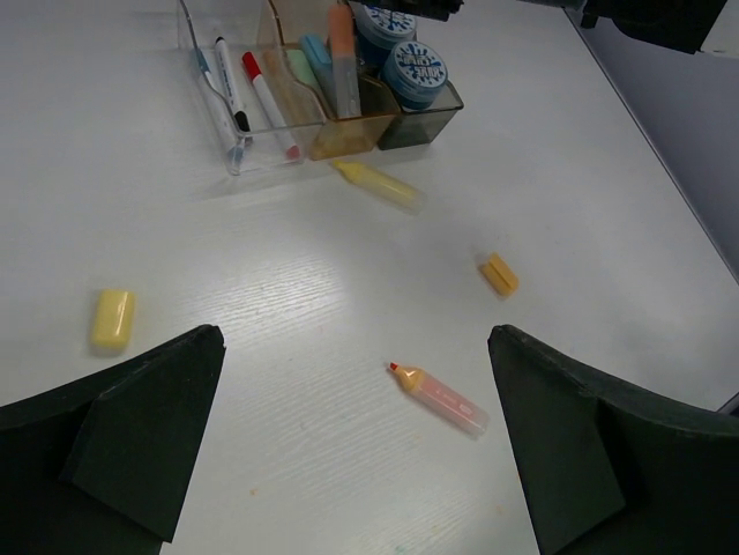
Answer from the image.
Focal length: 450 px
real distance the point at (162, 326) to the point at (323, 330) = 12.6 centimeters
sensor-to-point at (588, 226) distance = 57.3 centimeters
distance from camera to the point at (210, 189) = 39.5 centimeters
